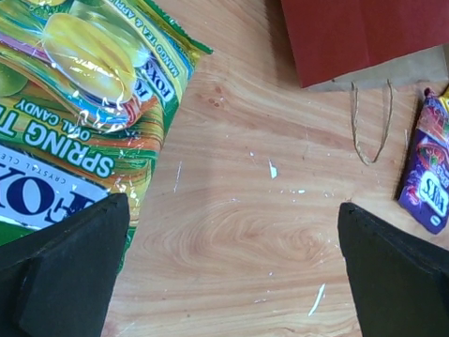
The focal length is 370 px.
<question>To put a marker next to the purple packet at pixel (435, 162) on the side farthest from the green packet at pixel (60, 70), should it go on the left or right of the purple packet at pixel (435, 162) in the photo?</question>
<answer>right</answer>
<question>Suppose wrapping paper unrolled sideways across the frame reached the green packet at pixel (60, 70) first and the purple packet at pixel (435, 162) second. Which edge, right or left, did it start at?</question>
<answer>left</answer>
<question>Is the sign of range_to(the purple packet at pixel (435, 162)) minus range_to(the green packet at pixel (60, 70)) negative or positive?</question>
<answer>positive</answer>
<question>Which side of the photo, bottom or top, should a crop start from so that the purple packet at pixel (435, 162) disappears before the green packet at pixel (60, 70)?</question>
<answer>bottom</answer>
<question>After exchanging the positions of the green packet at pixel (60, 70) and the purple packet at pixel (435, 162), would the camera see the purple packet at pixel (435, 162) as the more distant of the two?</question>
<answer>no</answer>
